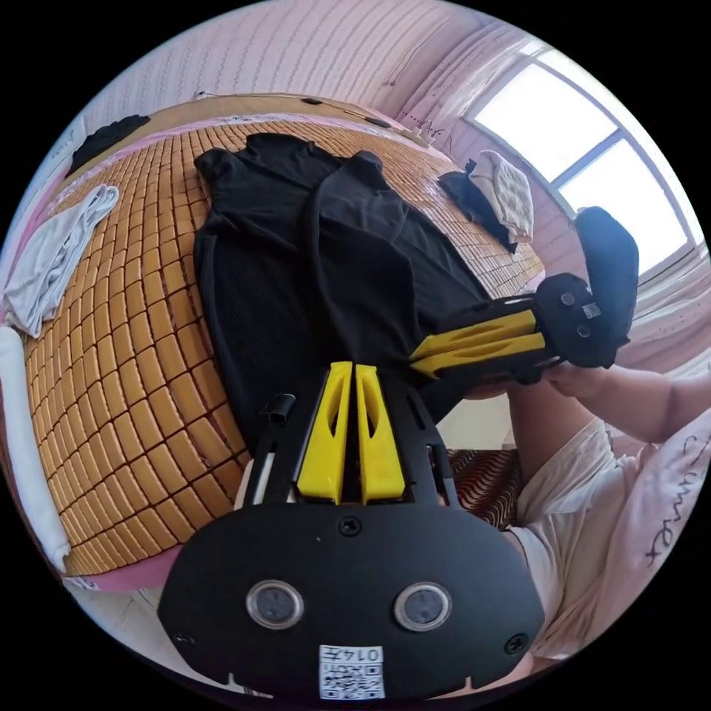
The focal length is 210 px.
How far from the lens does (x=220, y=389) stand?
0.438ft

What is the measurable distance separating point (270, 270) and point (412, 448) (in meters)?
0.179

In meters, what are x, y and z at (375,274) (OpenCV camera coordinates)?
(0.016, -0.089, 0.199)

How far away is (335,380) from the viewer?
0.351 feet

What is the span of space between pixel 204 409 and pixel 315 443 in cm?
10.9

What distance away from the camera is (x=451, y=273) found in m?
0.285

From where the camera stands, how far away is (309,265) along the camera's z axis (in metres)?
0.178

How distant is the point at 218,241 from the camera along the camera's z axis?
0.149 m

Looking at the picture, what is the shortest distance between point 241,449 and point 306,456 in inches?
3.63

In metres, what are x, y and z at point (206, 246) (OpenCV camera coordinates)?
(-0.134, -0.101, 0.136)

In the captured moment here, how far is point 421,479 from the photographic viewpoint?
0.203ft

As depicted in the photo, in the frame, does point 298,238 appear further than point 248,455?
Yes

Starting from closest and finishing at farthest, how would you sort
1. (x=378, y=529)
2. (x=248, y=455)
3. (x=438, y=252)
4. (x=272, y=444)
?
(x=378, y=529) < (x=272, y=444) < (x=248, y=455) < (x=438, y=252)

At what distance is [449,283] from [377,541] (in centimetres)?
30.7

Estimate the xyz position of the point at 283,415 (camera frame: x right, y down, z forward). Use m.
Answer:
(-0.032, 0.022, 0.082)

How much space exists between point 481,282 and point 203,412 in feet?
1.379

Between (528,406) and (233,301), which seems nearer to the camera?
(233,301)

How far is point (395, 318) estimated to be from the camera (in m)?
0.198

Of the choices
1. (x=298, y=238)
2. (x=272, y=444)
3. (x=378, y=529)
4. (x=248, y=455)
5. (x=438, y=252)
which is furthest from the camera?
(x=438, y=252)

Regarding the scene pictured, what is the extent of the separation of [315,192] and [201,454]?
0.307 m

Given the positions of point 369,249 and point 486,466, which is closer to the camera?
point 369,249

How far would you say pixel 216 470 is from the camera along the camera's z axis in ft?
0.379

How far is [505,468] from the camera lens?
30.0cm
